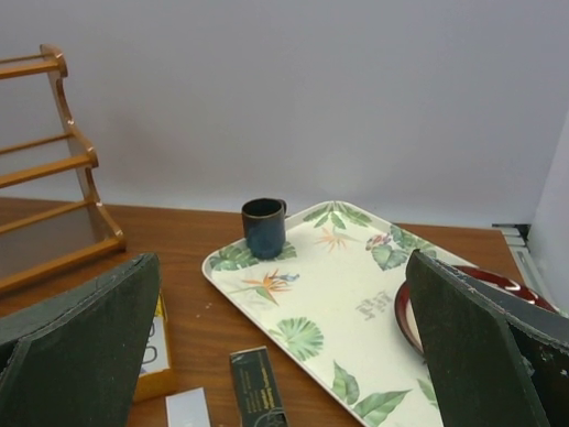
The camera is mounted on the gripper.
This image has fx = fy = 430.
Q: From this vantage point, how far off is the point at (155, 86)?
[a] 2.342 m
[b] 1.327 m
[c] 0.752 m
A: c
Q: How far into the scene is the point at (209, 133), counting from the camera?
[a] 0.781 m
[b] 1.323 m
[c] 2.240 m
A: a
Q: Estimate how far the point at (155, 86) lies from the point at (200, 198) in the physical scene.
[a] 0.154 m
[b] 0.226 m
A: b
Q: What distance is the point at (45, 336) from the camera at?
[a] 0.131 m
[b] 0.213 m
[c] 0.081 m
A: c
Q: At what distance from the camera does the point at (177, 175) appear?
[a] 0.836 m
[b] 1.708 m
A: a
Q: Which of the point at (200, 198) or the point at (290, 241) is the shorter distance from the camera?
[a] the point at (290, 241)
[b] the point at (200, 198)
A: a
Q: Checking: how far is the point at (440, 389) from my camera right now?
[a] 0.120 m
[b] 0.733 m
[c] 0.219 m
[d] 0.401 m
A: a
